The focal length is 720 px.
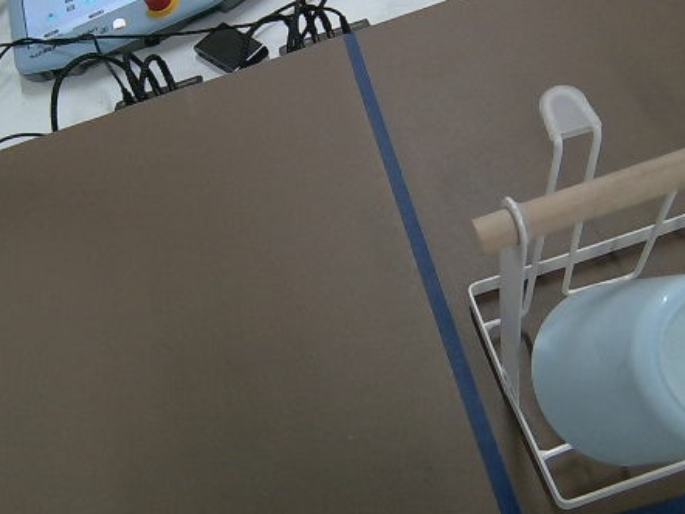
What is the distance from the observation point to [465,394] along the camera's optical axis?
40.8 cm

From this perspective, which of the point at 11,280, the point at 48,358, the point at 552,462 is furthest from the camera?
the point at 11,280

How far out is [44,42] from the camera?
30.13 inches

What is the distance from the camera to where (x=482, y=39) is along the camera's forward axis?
0.541 metres

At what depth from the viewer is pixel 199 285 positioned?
1.579 feet

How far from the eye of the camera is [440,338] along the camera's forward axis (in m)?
0.428

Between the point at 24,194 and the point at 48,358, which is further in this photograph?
the point at 24,194

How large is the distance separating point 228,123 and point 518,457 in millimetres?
324

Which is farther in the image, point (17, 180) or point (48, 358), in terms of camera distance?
point (17, 180)

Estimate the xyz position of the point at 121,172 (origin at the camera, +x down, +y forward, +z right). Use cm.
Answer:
(-6.5, 54.9, -17.1)

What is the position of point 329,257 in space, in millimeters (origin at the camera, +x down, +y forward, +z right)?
(0, 472, -9)

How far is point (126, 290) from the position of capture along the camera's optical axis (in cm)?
49.2

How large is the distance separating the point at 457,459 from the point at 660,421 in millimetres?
173

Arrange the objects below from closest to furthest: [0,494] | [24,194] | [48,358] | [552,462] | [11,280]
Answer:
1. [552,462]
2. [0,494]
3. [48,358]
4. [11,280]
5. [24,194]

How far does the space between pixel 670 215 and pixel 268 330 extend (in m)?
0.255

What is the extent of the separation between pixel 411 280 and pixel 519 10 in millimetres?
243

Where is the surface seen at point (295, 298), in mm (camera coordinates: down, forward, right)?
(26, 462, -31)

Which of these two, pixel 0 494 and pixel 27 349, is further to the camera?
pixel 27 349

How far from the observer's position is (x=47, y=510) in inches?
16.64

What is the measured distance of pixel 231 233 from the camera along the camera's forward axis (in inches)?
19.63

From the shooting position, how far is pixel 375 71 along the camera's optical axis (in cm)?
54.6

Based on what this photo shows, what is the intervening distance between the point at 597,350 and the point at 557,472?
0.465 feet

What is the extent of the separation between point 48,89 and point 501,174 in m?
0.536
